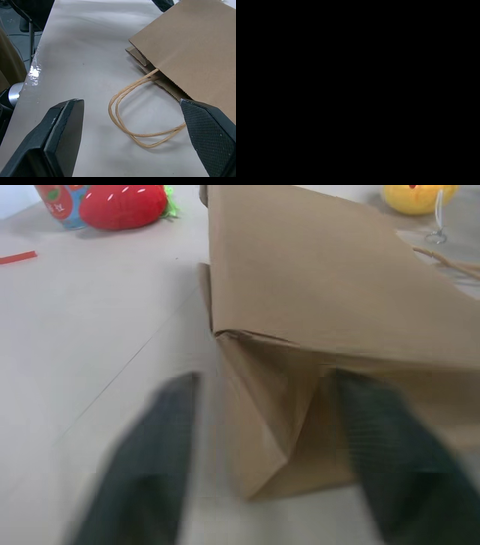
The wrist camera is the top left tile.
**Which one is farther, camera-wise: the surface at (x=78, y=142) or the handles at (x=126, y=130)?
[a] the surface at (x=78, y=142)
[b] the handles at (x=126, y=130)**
b

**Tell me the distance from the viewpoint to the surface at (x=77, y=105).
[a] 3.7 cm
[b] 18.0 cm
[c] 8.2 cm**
c

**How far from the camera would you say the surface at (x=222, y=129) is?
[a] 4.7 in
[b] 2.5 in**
b

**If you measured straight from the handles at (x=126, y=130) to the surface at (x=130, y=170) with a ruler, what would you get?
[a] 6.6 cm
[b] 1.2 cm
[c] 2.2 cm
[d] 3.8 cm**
d

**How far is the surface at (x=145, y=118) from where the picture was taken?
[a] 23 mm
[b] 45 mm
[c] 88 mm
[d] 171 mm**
d

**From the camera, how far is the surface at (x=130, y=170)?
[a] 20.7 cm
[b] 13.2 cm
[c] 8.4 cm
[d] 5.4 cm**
b

